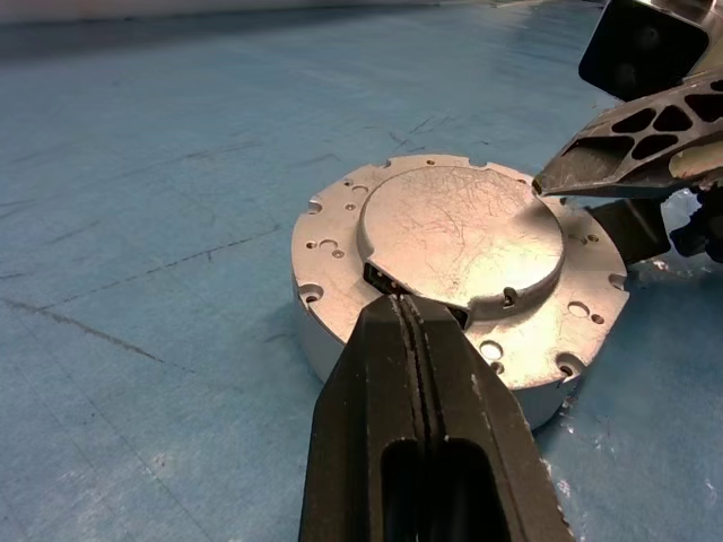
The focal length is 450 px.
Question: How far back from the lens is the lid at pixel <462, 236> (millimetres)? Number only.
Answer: 122

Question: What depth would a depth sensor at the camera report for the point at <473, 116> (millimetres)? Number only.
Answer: 301

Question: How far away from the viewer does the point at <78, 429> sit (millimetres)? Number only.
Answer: 111

